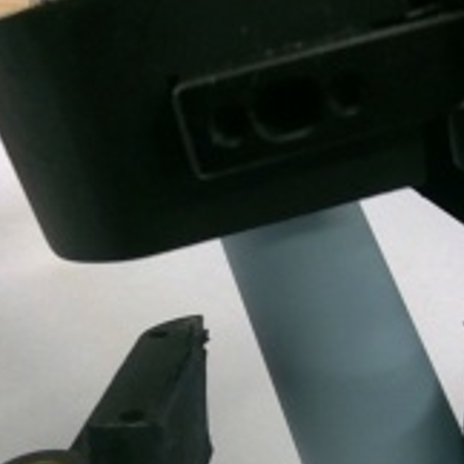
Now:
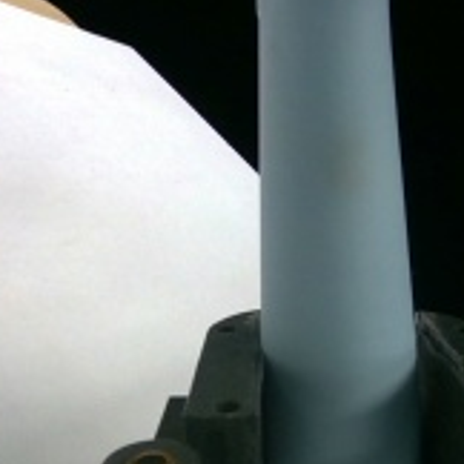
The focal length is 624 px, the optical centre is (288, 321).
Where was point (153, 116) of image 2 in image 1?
hidden
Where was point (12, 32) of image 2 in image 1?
hidden
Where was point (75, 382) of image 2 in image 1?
hidden
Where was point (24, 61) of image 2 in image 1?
hidden
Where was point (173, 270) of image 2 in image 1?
hidden
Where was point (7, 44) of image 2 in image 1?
hidden
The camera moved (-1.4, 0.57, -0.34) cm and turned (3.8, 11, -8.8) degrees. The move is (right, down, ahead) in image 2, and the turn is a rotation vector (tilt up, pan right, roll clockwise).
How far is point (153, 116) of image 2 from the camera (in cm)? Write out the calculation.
In image 1: hidden, so can't triangulate
Estimated depth ≈ 43.4 cm
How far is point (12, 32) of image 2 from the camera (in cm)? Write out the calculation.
In image 1: hidden, so can't triangulate
Estimated depth ≈ 38.3 cm
